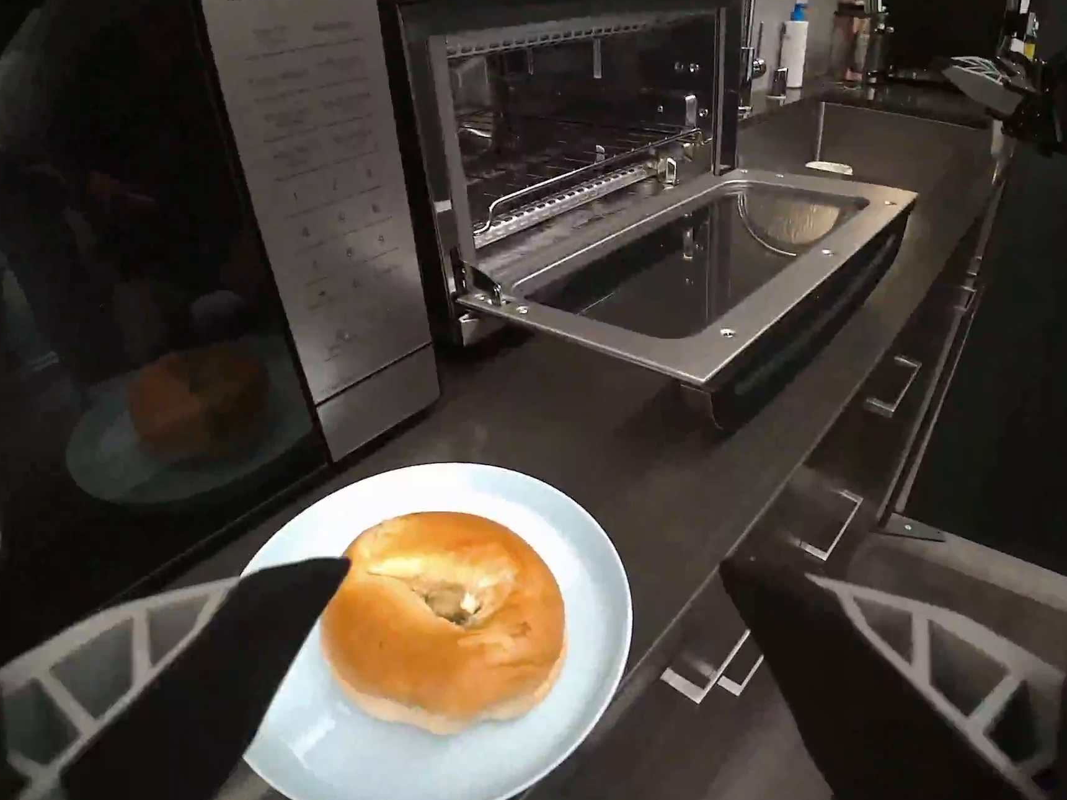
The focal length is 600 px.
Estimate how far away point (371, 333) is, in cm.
33.6
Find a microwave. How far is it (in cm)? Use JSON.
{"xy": [81, 269], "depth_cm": 21.6}
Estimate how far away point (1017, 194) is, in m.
0.898
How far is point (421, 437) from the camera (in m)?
0.385
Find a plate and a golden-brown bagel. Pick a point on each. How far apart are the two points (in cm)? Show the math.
Plate: pixel (357, 768), depth ≈ 21.8 cm
Golden-brown bagel: pixel (489, 627), depth ≈ 23.1 cm
Offset in the image plane ≈ 7.3 cm
Depth offset = 23.1 − 21.8 = 1.3 cm
Total distance = √(offset in the image plane² + depth offset²) = √(7.3² + 1.3²) = 7.4 cm
